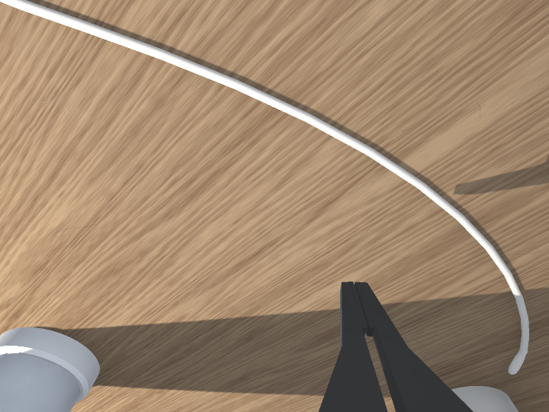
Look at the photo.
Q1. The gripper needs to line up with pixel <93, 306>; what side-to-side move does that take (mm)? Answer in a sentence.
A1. Lining my fingers up with pixel <93, 306> takes a sideways move of 180 millimeters left.

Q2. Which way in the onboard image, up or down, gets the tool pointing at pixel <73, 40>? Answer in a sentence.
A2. Per the wrist feed, pointing the jaws at pixel <73, 40> needs a move up.

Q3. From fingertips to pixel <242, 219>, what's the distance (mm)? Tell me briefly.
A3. Pixel <242, 219> lies roughly 83 millimeters from the fingertips.

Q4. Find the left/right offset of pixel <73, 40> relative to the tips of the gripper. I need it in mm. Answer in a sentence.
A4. I need to move sideways to line up with pixel <73, 40>, and the move is 131 millimeters left.

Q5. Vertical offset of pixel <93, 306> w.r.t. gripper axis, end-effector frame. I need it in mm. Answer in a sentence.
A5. In the end effector's frame, pixel <93, 306>'s up/down displacement from the approach line is 87 millimeters down.

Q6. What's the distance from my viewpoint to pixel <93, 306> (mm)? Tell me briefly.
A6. Looking through the camera, pixel <93, 306> is about 221 millimeters away.

